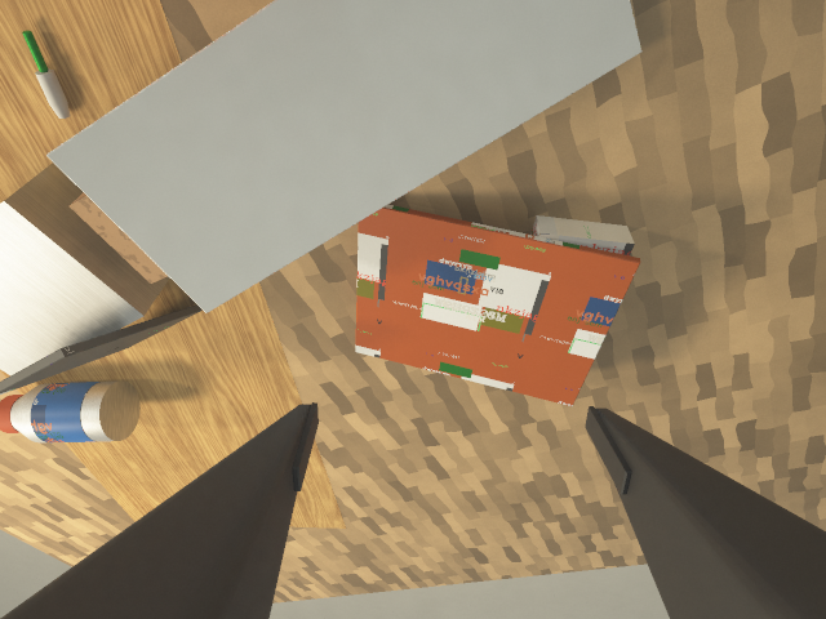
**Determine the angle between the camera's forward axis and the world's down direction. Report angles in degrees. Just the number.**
42

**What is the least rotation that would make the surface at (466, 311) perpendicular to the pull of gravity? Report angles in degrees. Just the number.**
10

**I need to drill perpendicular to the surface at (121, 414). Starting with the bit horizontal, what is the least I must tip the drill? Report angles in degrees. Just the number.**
0

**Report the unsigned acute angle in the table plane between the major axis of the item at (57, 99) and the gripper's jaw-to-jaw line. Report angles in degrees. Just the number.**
88

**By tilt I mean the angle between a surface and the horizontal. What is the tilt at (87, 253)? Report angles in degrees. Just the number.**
90

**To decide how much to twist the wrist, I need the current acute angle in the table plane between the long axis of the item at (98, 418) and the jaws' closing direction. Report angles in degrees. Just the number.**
9

